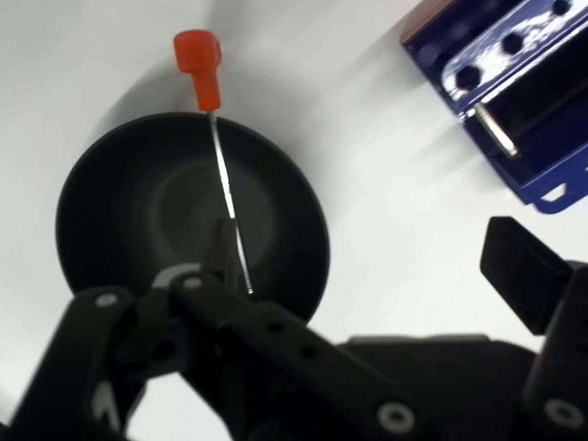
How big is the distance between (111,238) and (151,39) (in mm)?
126

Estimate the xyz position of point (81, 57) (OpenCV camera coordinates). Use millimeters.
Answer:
(-125, -97, 265)

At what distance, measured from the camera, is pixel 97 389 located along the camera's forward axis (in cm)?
8.0

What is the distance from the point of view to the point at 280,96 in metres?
0.278

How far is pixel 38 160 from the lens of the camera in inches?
11.46

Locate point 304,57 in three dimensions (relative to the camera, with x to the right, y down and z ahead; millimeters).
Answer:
(6, -97, 268)

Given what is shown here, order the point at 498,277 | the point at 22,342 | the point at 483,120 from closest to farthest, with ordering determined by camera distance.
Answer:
the point at 498,277 → the point at 483,120 → the point at 22,342

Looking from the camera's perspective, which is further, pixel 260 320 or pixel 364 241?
pixel 364 241

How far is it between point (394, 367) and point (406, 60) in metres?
0.215

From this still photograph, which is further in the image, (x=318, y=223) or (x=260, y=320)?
(x=318, y=223)

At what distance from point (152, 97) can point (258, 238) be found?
112mm

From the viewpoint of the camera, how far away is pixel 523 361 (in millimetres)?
89

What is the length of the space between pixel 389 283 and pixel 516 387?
238mm

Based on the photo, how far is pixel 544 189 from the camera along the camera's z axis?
9.26 inches

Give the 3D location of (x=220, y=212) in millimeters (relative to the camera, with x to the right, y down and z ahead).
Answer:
(-50, -6, 302)

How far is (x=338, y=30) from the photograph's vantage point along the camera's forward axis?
26.1cm

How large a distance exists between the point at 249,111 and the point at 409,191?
114 millimetres

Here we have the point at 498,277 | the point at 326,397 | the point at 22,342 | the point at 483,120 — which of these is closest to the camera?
the point at 326,397

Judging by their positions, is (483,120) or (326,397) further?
(483,120)

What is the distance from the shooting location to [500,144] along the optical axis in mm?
249

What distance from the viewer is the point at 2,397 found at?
378mm

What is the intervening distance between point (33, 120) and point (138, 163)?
7.2cm

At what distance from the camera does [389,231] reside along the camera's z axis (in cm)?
30.4
